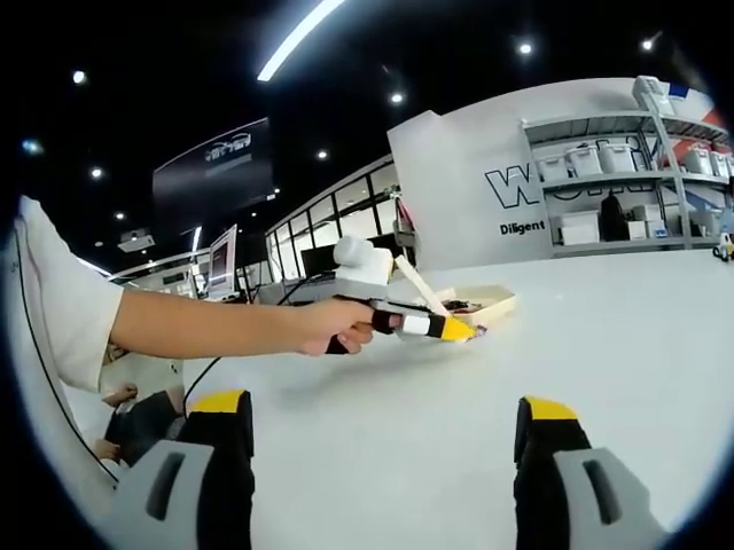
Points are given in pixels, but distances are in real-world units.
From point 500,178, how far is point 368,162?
2.350 metres

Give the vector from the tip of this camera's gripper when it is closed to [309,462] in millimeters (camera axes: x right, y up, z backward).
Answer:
(-69, -86, -26)

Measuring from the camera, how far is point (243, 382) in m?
0.323

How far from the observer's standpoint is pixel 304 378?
0.317 meters

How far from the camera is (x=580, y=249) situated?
1473 millimetres

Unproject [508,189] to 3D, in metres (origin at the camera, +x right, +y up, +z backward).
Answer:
(1.392, 1.081, -2.206)

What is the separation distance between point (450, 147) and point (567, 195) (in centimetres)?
144.7

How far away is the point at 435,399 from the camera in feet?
0.711

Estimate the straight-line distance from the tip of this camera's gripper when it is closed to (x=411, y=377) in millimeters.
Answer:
155

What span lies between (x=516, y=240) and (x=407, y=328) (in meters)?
2.575

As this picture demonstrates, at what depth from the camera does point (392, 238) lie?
3.165m

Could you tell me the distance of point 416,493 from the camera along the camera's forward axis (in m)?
0.112

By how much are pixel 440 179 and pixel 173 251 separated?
5191mm

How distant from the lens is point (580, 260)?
680mm

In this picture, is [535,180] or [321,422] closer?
[321,422]

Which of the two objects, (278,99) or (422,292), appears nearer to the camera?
(422,292)

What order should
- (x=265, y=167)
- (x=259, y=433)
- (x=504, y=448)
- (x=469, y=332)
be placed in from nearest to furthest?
1. (x=504, y=448)
2. (x=259, y=433)
3. (x=469, y=332)
4. (x=265, y=167)

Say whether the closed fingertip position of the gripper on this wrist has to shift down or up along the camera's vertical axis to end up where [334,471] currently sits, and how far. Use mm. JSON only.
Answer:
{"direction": "down", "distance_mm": 83}

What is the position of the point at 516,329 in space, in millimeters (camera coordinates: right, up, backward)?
(207, -62, -324)

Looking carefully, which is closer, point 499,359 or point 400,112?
point 499,359

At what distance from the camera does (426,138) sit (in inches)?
99.71

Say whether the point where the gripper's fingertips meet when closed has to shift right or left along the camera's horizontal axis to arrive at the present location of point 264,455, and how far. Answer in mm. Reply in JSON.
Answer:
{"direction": "left", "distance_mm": 116}

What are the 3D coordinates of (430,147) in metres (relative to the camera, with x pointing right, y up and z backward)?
(0.612, 1.732, -2.545)

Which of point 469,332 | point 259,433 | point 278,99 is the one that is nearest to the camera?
point 259,433

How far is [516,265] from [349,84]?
2554 mm

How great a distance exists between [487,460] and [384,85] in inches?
122.02

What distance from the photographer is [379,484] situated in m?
0.126
